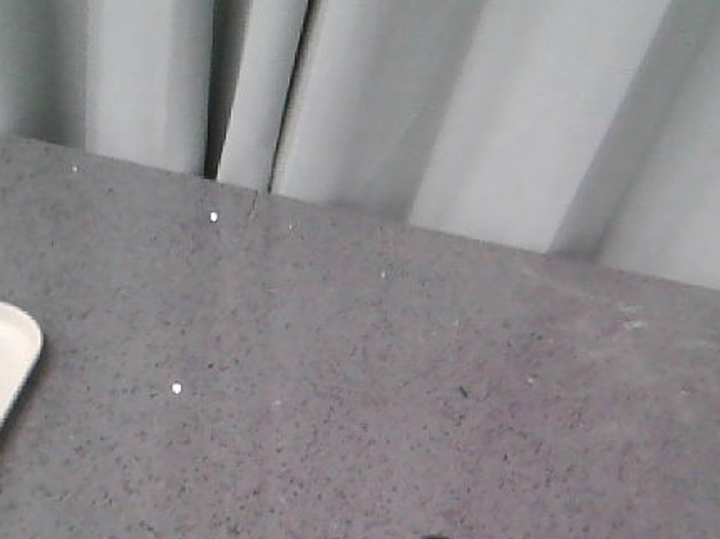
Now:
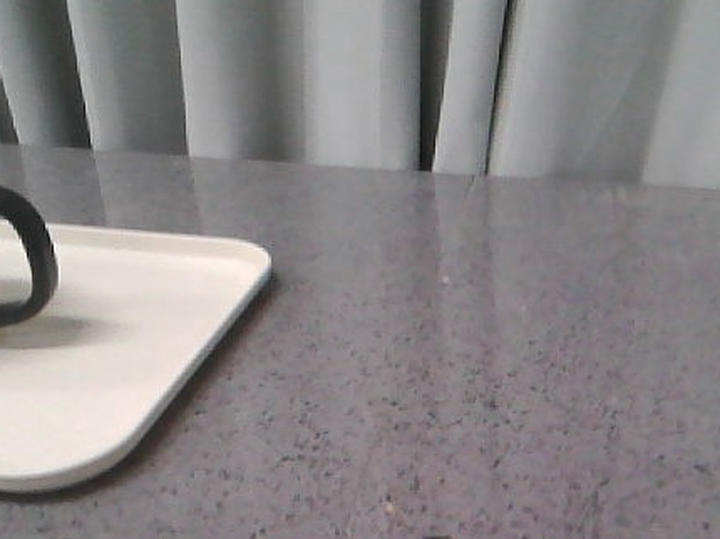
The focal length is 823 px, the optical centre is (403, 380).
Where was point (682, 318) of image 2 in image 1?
[406, 421]
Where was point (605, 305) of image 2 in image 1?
[347, 400]
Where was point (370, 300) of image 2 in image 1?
[141, 382]
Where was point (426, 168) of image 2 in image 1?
[211, 174]
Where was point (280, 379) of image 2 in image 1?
[48, 494]
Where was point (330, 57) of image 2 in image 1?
[117, 53]
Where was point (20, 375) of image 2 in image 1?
out of view
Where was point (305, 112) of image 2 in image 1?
[88, 93]
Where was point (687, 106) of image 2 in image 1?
[457, 154]
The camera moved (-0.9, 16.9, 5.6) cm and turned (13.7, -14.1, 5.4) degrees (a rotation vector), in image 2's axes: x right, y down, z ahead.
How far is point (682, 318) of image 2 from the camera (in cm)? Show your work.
In image 1: (406, 421)
Lens distortion: small
Corrected for the turn = (406, 421) rotated by (-13.7, 14.1, -5.4) degrees = (632, 620)
Disparity in y = 620 - 318 = 302 px
Pixels from centre = 620 - 380 = 240 px
Depth = (focal length * move down - pixels from centre * move ahead) / disparity = (823 * 16.9 - 240 * 5.6) / 302 = (13908.7 - 1344) / 302 = 12564.7 / 302 = 41.6 cm
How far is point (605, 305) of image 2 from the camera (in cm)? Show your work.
In image 1: (347, 400)
Lens distortion: small
Corrected for the turn = (347, 400) rotated by (-13.7, 14.1, -5.4) degrees = (566, 600)
Disparity in y = 600 - 305 = 295 px
Pixels from centre = 600 - 380 = 220 px
Depth = (focal length * move down - pixels from centre * move ahead) / disparity = (823 * 16.9 - 220 * 5.6) / 295 = (13908.7 - 1232) / 295 = 12676.7 / 295 = 43.0 cm
